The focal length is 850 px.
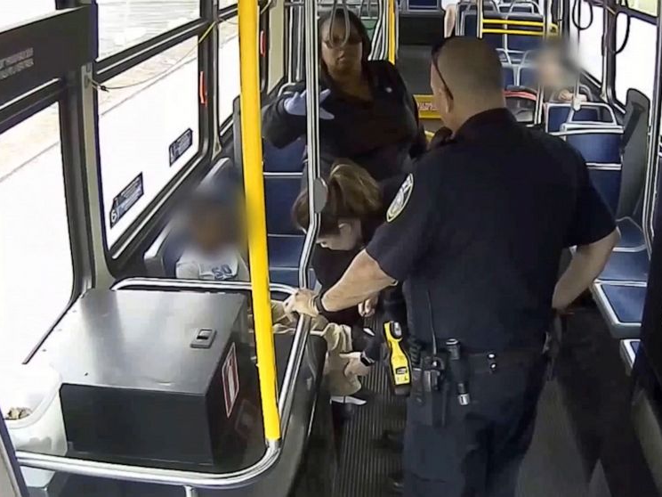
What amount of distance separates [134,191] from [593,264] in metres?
1.65

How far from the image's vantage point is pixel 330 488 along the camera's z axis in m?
2.77

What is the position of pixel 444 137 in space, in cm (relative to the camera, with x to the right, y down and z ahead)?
(30, -29, 223)

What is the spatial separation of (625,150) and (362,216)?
176cm

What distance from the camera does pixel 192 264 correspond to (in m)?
2.91

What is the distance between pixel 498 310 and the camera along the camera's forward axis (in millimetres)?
2151

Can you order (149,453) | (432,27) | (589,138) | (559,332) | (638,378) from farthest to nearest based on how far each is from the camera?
1. (432,27)
2. (589,138)
3. (559,332)
4. (638,378)
5. (149,453)

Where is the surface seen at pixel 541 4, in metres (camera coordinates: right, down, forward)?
(1.87, -2.16, 7.51)

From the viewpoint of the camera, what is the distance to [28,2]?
2093mm

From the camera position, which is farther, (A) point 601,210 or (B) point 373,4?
(B) point 373,4

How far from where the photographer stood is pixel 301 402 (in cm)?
211

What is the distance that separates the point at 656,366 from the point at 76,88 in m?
1.71

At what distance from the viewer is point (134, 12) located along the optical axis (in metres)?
3.07

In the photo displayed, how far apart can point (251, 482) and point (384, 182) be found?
1740mm

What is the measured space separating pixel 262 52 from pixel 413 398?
3.18 m

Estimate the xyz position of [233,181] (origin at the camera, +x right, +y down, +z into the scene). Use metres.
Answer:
(-0.21, -0.14, 1.85)

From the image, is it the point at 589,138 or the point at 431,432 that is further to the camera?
the point at 589,138

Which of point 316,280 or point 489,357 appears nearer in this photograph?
point 489,357

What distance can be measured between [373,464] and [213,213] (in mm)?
1330

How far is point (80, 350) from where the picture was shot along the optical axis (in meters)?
1.70

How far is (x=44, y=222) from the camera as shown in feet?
8.08

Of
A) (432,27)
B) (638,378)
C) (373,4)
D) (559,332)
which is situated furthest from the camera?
(432,27)

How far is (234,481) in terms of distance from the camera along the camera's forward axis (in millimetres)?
1473
